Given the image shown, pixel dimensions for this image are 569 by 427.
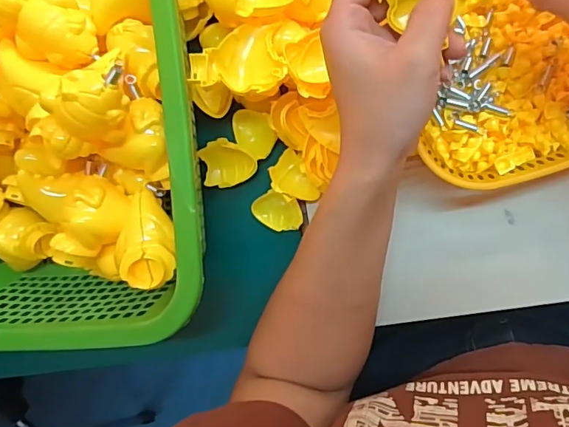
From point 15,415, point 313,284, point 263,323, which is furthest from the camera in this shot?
point 15,415

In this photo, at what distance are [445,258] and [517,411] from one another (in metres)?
0.13

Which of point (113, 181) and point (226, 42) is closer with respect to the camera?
point (226, 42)

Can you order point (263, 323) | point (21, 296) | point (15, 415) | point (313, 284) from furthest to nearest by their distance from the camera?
point (15, 415), point (21, 296), point (263, 323), point (313, 284)

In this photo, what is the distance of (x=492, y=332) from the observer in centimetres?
37.4

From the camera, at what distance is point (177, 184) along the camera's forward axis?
318 millimetres

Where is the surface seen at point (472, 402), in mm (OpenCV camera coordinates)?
(128, 128, 304)

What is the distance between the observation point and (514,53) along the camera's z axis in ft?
1.02

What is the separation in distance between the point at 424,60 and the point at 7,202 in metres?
0.36

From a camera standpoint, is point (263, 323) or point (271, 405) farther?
point (263, 323)

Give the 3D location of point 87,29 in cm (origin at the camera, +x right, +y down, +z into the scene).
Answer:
(-13.4, -12.8, 34.2)

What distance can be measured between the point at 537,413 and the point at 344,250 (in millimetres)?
160

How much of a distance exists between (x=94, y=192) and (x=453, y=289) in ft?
0.95

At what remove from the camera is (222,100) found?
398 millimetres

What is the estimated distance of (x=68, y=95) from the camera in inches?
11.93

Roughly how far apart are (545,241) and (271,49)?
26.4 centimetres

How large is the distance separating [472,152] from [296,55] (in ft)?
0.49

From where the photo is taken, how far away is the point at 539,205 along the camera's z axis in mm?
347

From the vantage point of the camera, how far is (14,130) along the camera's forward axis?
39.9 cm

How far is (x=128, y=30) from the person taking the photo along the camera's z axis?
1.142 feet

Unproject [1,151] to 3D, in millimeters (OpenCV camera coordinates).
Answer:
(-225, -52, 415)

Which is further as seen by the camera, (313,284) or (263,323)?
(263,323)

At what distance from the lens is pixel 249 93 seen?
0.35 m
